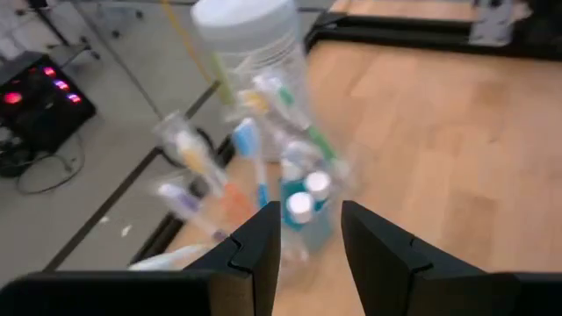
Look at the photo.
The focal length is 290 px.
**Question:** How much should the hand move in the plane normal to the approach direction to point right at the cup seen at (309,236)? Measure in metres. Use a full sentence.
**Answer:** To line the gripper up with the cup seen at (309,236) in its own frame, it should move 0.017 metres right and 0.122 metres down.

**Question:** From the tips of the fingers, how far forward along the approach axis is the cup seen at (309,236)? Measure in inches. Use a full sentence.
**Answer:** The fingertips would draw even with the cup seen at (309,236) after a forward move of 6.2 inches.

